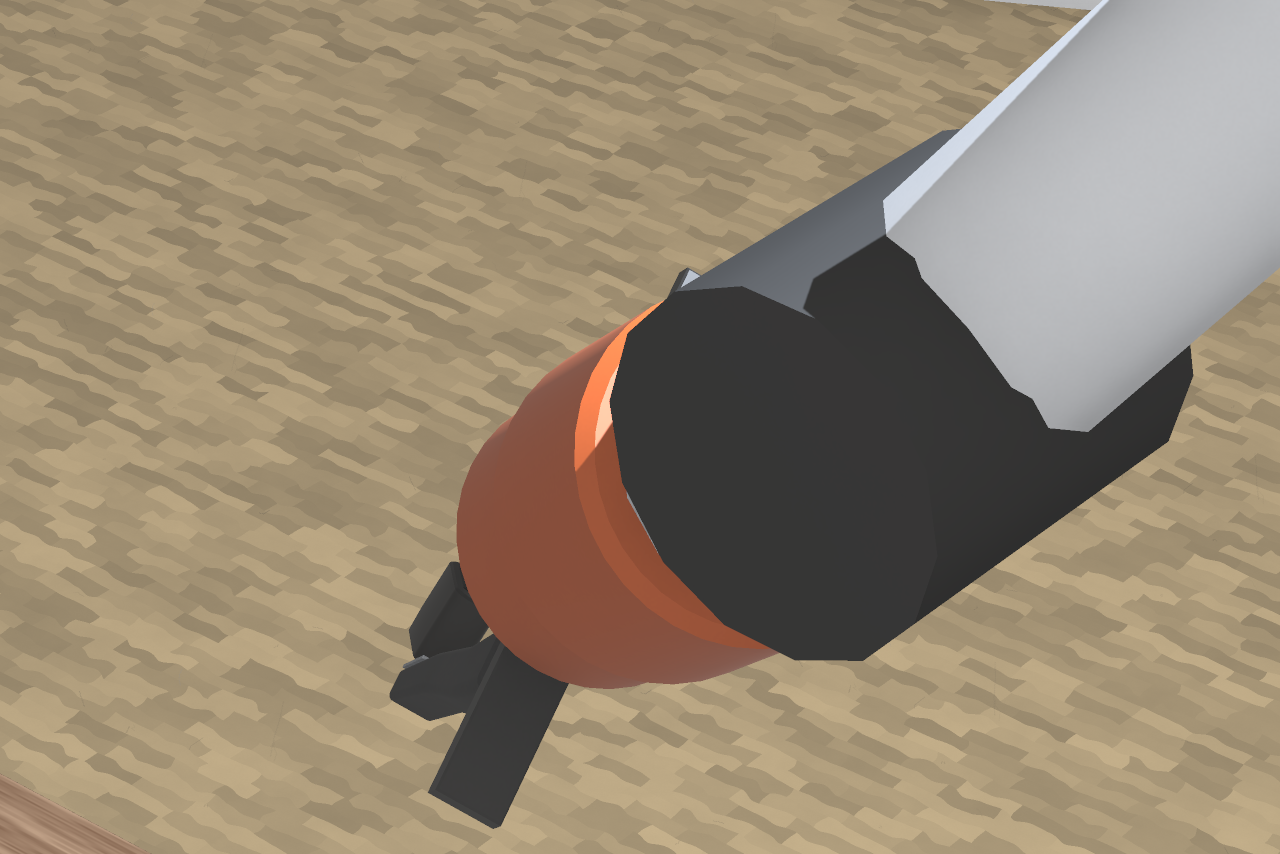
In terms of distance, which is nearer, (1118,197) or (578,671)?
(1118,197)

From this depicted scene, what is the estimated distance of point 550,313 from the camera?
3.25 meters

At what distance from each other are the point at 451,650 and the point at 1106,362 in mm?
283

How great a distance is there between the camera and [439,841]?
2715 millimetres

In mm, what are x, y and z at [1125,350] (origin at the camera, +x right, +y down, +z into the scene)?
(82, -13, 755)

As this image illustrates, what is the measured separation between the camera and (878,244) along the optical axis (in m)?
0.76

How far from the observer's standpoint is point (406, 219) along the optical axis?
3.36m

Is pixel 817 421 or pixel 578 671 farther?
pixel 578 671

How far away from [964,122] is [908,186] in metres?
2.75

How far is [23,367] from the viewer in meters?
3.16

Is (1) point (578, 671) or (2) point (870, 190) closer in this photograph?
(2) point (870, 190)

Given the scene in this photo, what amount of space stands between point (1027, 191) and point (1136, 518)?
7.572ft

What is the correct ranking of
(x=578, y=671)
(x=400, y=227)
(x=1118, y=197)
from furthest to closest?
(x=400, y=227)
(x=578, y=671)
(x=1118, y=197)

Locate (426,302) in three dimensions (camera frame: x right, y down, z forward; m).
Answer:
(-0.155, -0.091, 3.254)

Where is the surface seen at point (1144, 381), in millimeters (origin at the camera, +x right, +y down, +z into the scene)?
(87, -8, 767)

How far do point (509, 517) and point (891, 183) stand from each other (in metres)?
0.13

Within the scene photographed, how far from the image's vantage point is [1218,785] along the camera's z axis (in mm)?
2783

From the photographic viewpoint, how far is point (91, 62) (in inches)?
139.96

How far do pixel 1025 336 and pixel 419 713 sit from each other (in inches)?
11.43

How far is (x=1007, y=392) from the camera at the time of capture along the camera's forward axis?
0.76 meters

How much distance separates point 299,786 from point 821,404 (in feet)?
6.68

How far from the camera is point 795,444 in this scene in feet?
2.48

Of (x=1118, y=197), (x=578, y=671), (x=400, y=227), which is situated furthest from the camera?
(x=400, y=227)
